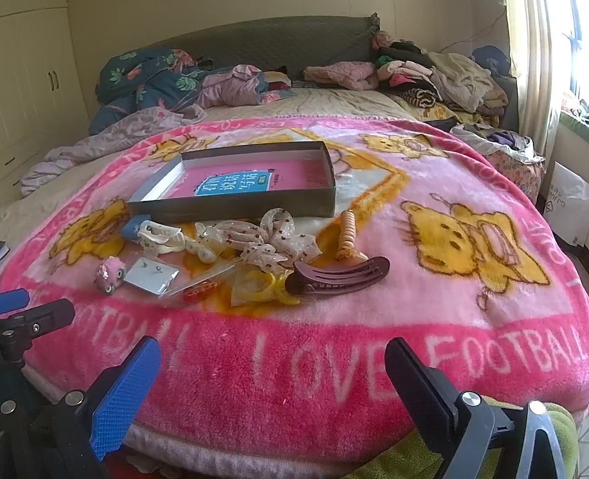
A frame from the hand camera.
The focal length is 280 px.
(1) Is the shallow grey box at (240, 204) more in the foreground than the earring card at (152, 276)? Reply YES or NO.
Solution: NO.
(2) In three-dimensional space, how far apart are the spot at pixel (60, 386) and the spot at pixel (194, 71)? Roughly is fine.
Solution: 1618 millimeters.
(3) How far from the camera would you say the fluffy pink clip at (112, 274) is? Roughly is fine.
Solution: 265 millimeters.
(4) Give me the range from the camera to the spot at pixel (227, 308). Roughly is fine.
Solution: 255 millimeters.
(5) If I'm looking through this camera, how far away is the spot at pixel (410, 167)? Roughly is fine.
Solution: 500 millimeters.
